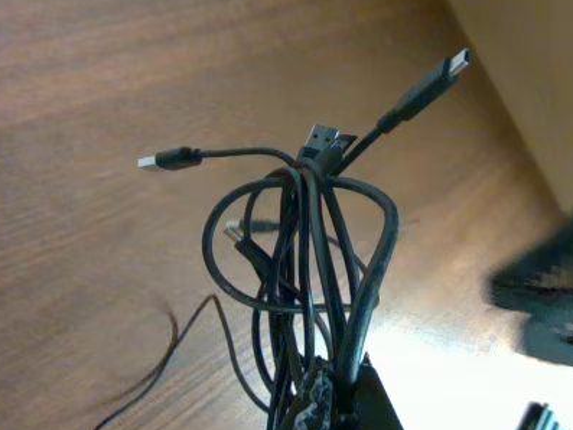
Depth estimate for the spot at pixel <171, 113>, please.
46.7 centimeters
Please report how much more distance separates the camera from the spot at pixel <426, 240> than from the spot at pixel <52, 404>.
25.0 centimeters
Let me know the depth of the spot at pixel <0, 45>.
40.8 centimeters
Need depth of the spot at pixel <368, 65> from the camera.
64.6 centimeters
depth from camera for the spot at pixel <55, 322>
36.7 centimeters
